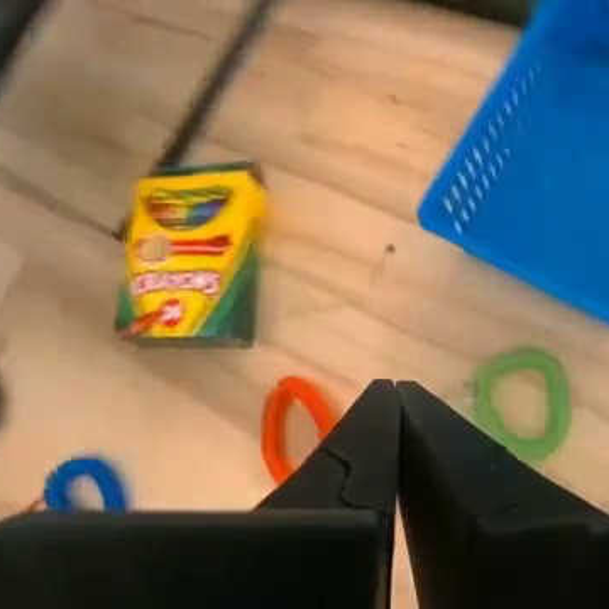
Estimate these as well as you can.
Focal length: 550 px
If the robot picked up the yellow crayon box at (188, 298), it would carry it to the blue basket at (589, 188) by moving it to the right in the frame.
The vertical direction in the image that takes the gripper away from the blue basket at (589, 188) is down.
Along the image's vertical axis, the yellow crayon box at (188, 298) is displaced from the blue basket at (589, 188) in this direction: down.
